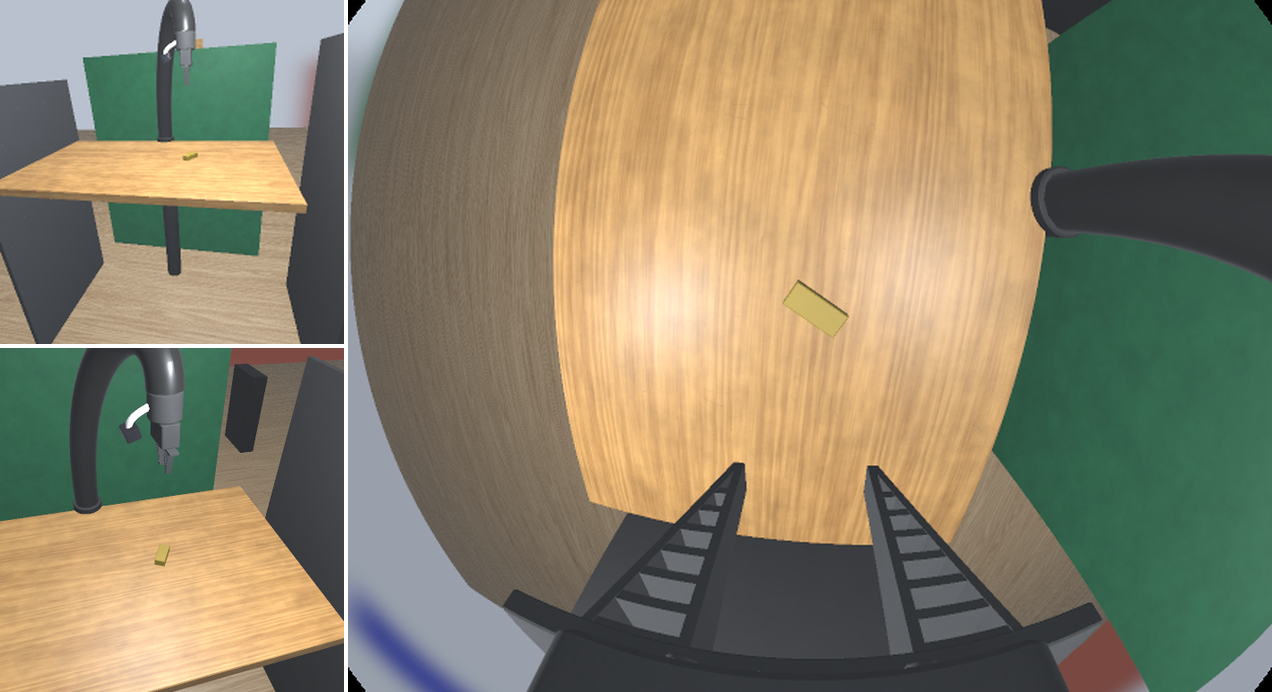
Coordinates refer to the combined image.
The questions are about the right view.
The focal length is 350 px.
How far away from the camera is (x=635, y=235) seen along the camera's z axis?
1.160 ft

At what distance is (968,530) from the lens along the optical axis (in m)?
1.631

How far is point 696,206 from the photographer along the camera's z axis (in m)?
0.346

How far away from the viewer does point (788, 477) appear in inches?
17.52

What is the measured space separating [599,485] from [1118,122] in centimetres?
109.8

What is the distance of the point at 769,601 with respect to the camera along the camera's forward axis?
49.7 centimetres

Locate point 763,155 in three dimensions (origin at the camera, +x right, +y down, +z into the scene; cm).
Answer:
(-4.9, -20.2, 33.0)

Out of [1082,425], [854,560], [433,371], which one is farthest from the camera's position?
[433,371]

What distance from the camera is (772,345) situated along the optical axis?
0.391m

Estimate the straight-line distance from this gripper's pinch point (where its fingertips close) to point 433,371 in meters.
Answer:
2.875

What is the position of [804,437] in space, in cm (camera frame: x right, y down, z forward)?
(-0.6, 11.4, 42.6)

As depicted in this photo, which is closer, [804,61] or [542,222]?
[804,61]

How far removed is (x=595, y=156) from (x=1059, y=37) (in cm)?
98.9

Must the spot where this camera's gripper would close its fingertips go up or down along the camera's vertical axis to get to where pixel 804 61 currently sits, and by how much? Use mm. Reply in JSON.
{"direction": "up", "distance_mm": 354}

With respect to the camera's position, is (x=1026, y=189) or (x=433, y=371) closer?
(x=1026, y=189)

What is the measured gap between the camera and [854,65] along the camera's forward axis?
29.7 centimetres

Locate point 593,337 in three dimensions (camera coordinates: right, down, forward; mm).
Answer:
(-278, -10, 390)

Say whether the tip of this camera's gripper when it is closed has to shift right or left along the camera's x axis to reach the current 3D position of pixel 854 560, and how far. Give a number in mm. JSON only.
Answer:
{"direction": "right", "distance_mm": 93}

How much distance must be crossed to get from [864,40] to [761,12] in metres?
0.125

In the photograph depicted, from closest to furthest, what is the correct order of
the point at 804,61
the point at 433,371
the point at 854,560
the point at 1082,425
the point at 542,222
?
the point at 804,61
the point at 1082,425
the point at 854,560
the point at 542,222
the point at 433,371

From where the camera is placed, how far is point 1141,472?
0.332 meters

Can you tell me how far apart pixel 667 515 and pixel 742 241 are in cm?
42.2

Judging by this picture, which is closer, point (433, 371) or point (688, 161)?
point (688, 161)

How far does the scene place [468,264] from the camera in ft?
3.939

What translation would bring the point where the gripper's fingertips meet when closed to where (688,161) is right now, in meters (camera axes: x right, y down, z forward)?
(-0.132, -0.242, 0.228)

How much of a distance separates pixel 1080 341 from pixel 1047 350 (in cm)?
10.7

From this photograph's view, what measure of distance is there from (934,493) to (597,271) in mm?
543
